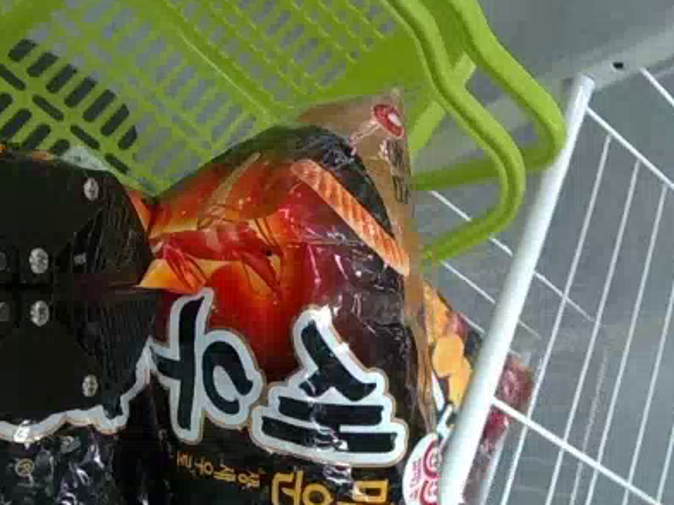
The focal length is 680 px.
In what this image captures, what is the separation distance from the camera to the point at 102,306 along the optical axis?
0.158 m

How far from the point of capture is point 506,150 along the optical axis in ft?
0.707

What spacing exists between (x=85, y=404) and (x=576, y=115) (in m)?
0.279

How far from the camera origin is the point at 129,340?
16.6 cm

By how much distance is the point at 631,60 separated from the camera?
33.0cm

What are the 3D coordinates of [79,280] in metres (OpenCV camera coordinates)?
(-0.056, 0.006, 0.153)

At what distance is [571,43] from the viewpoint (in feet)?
6.984

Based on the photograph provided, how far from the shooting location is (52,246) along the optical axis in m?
0.140

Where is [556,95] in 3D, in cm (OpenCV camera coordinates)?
(11.7, -8.4, 35.6)

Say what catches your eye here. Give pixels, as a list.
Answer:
- bag [284,313]
- basket [196,23]

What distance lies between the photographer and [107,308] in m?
0.159

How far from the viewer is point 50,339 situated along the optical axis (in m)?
0.136

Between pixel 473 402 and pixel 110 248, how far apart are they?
16.7cm
